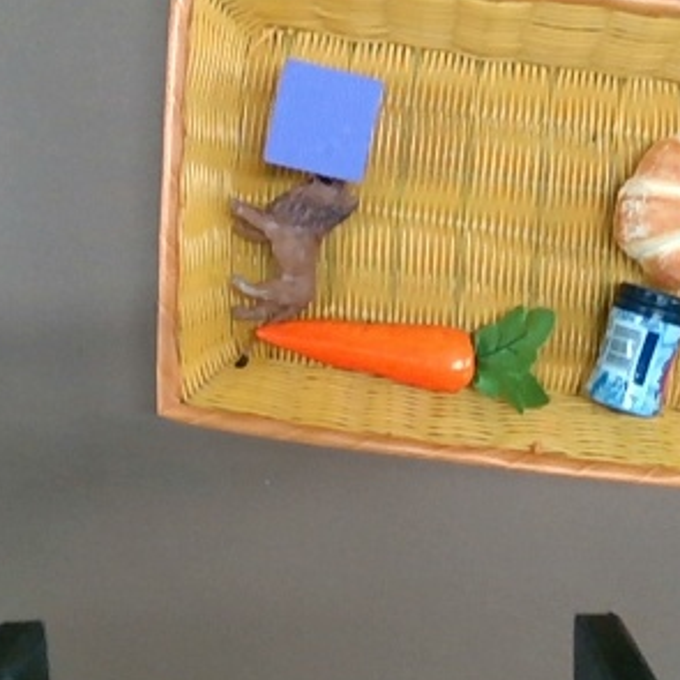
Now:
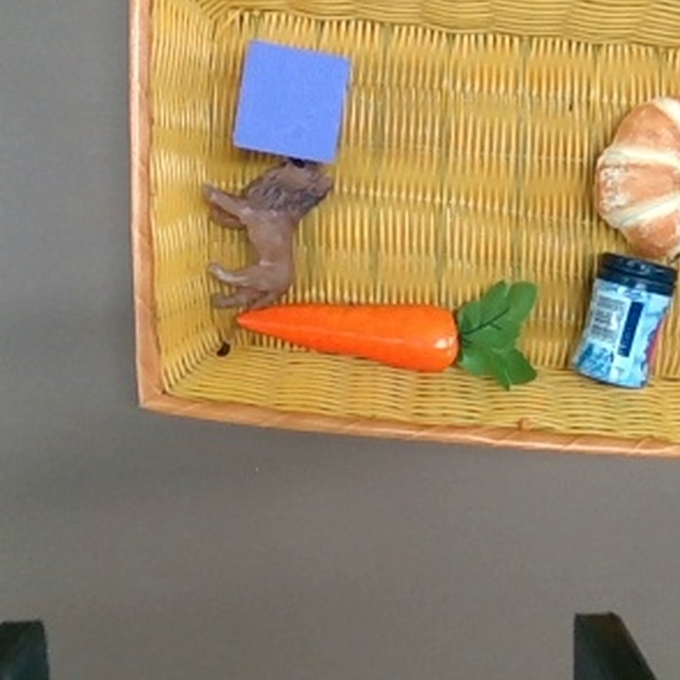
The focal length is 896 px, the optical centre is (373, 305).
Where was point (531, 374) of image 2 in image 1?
[544, 399]
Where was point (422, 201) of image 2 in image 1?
[445, 224]
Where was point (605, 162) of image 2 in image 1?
[626, 193]
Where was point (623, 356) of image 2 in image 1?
[637, 384]
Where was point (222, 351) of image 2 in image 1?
[240, 363]
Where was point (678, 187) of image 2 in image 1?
out of view
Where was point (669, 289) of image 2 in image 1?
out of view
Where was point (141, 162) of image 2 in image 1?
[172, 173]
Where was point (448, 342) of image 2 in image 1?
[464, 363]
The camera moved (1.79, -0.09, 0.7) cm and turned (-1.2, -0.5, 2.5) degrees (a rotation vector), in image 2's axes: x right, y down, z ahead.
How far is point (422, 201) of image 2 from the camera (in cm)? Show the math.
Match in image 1: (445, 224)
Lens distortion: small
With the camera's turn undone = (445, 224) rotated by (1.2, 0.5, -2.5) degrees = (449, 202)
Parallax in x = 449 - 422 = 27 px
Pixels from centre = 449 - 373 = 76 px
Depth = (focal length × move right - pixels from centre × move ahead) / parallax = (896 × 1.79 - 76 × 0.7) / 27 = (1603.84 - 53.2) / 27 = 1550.64 / 27 = 57.4 cm
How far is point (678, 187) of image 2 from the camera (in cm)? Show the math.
Match in image 1: out of view, so can't triangulate
Estimated depth ≈ 53.0 cm
